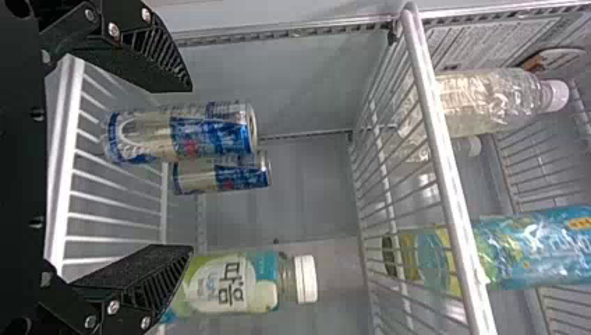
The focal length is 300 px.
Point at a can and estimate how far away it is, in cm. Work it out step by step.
Location: (234, 172)
Edges: (173, 179), (269, 168)
Apparent span = √((269 − 173)² + (179 − 168)²) = 97 px
Physical span ≈ 12.5 cm
Depth = focal length × physical span / apparent span = 300 × 12.5 / 97 = 38.7 cm
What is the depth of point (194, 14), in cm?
26.1
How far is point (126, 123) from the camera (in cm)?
26.9
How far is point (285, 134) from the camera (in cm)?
54.7
